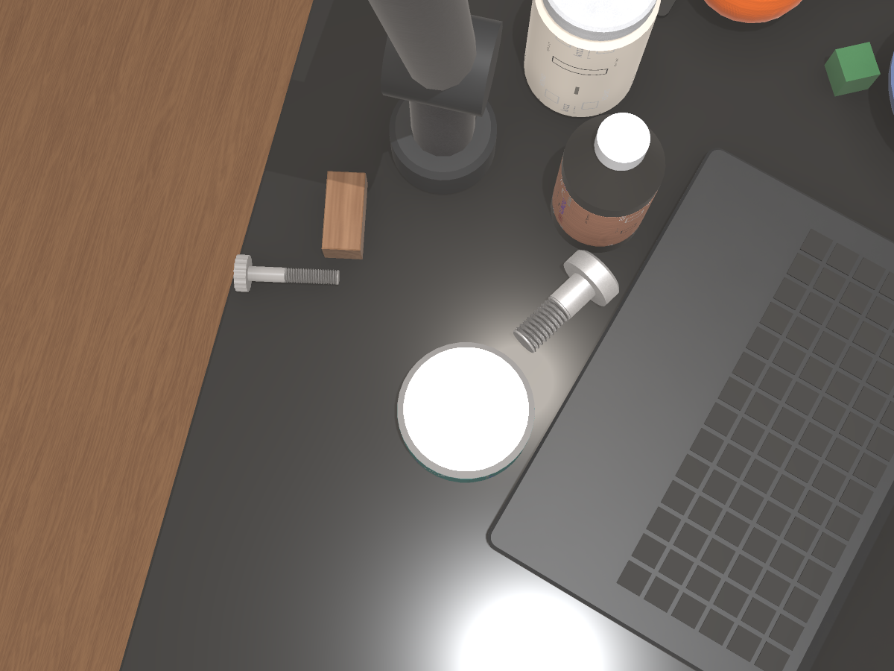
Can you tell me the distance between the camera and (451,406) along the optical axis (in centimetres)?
72.3

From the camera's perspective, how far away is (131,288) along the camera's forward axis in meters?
1.464

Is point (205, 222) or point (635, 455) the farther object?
point (205, 222)

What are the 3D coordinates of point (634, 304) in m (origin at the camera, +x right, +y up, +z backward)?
(0.121, 0.020, -0.760)

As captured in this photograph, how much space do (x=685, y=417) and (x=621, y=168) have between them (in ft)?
0.564

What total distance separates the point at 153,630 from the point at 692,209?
1.427 feet

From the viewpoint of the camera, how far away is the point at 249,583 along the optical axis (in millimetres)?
735

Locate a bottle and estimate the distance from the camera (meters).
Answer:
(606, 182), 0.681 meters

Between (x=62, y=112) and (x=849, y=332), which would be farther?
(x=62, y=112)

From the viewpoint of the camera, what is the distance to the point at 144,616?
730 millimetres

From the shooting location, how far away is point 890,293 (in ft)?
2.494

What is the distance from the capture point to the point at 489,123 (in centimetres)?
76.2

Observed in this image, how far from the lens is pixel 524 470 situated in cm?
73.9

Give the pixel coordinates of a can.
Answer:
[465,411]

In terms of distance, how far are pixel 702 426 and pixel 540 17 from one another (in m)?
0.271

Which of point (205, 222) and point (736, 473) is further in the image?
point (205, 222)

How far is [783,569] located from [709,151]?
274 mm

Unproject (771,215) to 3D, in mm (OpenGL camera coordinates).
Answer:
(213, 78, -772)

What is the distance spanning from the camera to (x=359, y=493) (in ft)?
2.449
